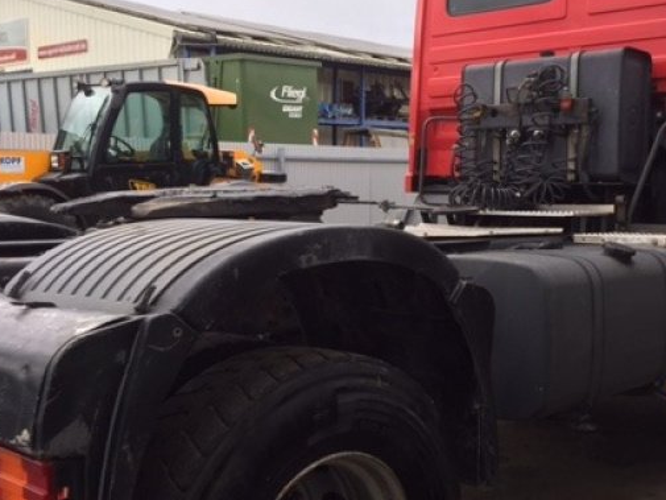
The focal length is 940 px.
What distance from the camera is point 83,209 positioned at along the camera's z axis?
4.86m

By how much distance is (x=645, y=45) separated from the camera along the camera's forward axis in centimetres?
484

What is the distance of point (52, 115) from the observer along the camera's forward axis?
634 inches

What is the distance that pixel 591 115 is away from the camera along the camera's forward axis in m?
4.60

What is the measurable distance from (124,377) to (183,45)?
22767mm

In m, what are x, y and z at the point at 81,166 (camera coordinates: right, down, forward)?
(-2.61, -0.86, 9.88)

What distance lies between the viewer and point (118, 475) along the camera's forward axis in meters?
1.87

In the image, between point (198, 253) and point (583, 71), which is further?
point (583, 71)

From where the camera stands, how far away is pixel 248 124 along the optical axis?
61.7 ft

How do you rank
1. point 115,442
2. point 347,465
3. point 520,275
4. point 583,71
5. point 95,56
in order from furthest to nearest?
1. point 95,56
2. point 583,71
3. point 520,275
4. point 347,465
5. point 115,442

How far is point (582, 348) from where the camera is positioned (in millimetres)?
3190

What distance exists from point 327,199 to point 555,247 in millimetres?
970

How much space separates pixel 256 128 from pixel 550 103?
14506mm

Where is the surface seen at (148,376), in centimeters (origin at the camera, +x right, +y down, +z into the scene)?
(-37, 26, 191)

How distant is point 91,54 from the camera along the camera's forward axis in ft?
91.6

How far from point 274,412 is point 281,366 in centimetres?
16

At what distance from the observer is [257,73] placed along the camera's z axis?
61.9 ft

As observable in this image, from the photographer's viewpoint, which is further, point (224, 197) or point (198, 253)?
point (224, 197)

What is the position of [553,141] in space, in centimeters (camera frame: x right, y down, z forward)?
(112, -55, 471)

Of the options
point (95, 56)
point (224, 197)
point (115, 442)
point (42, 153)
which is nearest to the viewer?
point (115, 442)

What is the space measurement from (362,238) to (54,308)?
0.75m

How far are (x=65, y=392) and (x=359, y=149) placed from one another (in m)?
14.7

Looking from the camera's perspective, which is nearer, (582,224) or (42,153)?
(582,224)
